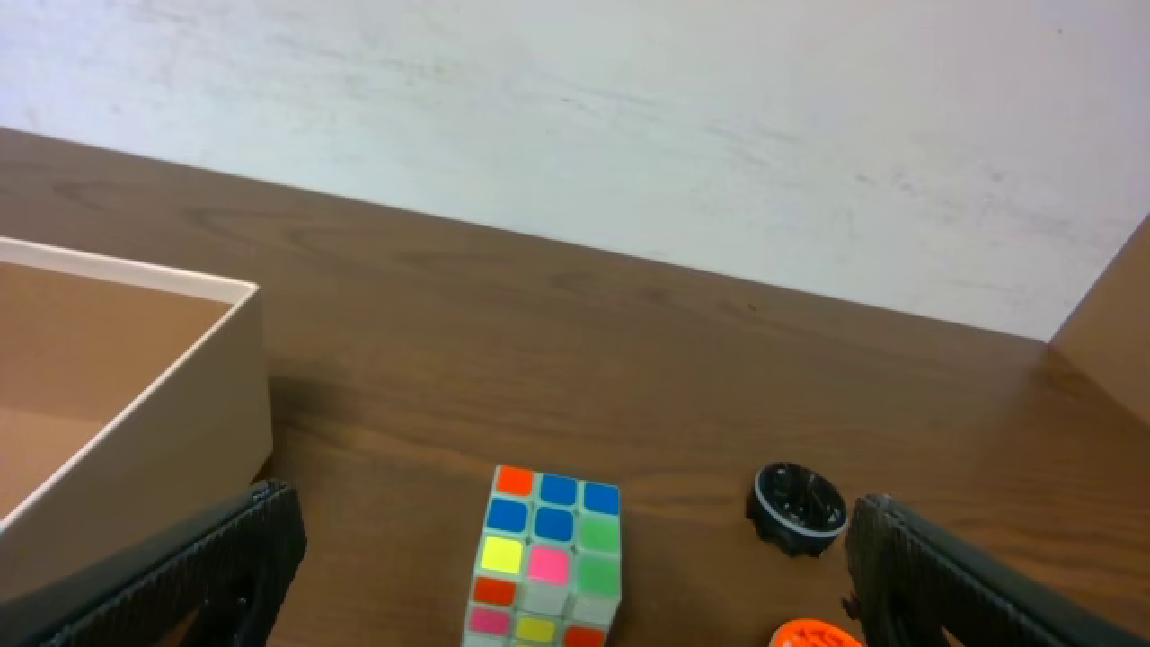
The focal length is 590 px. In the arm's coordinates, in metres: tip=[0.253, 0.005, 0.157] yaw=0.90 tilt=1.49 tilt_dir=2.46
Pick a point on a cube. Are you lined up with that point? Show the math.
Cube: at (543, 558)
Spot straight below the gripper: below the picture
Offset right in the picture ≈ 0.005 m
Offset up in the picture ≈ 0.083 m
Picture right, in the arm's axes = (cos(yaw), sin(yaw)) = (cos(0.90), sin(0.90)) = (0.622, 0.783)
Picture up, in the arm's axes = (-sin(yaw), cos(yaw)) = (-0.783, 0.622)
Move = offset right × picture right + offset up × picture up = 0.005 × (0.622, 0.783) + 0.083 × (-0.783, 0.622) = (-0.062, 0.056) m
Target = tip + move = (0.253, 0.005) + (-0.062, 0.056) = (0.191, 0.061) m
Length of the move = √((-0.062)² + 0.056²) = 0.084 m
Lined up (within 0.02 m)? 0.084 ≥ 0.02, so no
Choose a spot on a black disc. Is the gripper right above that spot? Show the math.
Black disc: at (798, 505)
Spot straight below the gripper: below the picture
Offset right in the picture ≈ 0.147 m
Offset up in the picture ≈ 0.167 m
Picture right, in the arm's axes = (cos(yaw), sin(yaw)) = (cos(0.90), sin(0.90)) = (0.622, 0.783)
Picture up, in the arm's axes = (-sin(yaw), cos(yaw)) = (-0.783, 0.622)
Move = offset right × picture right + offset up × picture up = 0.147 × (0.622, 0.783) + 0.167 × (-0.783, 0.622) = (-0.039, 0.219) m
Target = tip + move = (0.253, 0.005) + (-0.039, 0.219) = (0.214, 0.224) m
Length of the move = √((-0.039)² + 0.219²) = 0.222 m
Lined up (within 0.02 m)? 0.222 ≥ 0.02, so no
